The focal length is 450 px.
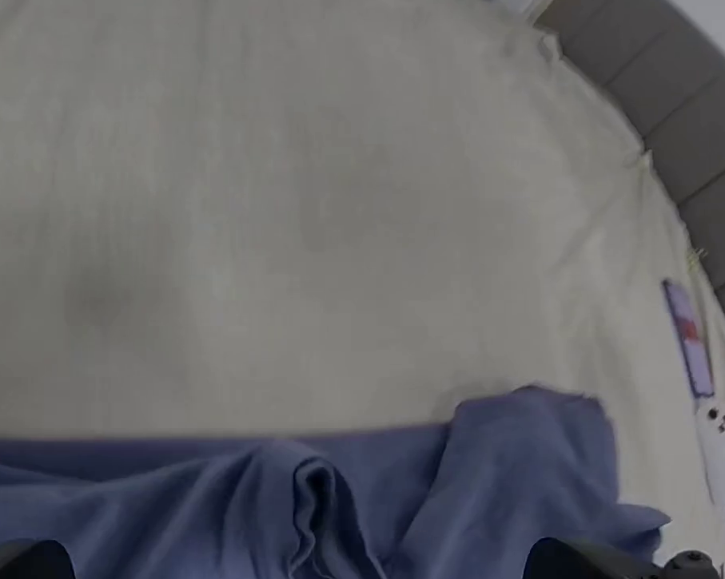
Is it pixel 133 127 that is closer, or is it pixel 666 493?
pixel 133 127

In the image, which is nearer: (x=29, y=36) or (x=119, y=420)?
(x=119, y=420)

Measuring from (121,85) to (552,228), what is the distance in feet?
1.27

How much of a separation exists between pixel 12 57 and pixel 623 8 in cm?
106.3

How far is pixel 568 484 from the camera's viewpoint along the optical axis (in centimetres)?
20.1

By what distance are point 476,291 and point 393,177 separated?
0.331 ft

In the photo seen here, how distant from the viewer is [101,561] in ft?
0.39

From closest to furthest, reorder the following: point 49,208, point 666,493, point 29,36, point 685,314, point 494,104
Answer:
1. point 49,208
2. point 29,36
3. point 666,493
4. point 494,104
5. point 685,314

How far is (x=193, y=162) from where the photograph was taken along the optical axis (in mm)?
238

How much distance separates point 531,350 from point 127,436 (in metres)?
0.28

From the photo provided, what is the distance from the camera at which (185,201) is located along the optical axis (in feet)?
0.73

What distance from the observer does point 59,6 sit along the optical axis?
242mm

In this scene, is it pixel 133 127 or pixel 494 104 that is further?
pixel 494 104

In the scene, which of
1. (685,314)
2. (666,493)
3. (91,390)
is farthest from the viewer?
(685,314)

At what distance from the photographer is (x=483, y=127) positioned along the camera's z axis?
45.3cm

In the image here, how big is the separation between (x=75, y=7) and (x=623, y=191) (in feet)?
2.25

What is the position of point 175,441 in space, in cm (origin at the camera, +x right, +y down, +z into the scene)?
(-7.5, 6.2, 16.6)

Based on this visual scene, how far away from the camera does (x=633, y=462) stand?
13.38 inches

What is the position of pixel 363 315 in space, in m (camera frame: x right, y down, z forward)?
(0.001, 0.015, 0.252)

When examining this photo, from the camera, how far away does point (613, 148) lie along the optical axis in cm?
68.8

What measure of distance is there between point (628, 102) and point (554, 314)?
0.67 m

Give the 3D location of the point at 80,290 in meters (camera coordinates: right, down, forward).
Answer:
(-0.122, -0.002, 0.172)

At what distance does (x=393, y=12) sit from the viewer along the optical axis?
51.2cm
